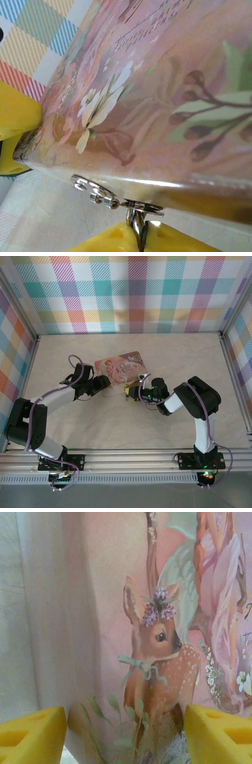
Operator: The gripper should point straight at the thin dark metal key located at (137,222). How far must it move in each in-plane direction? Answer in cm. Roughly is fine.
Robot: 0 centimetres left, then 1 centimetre up
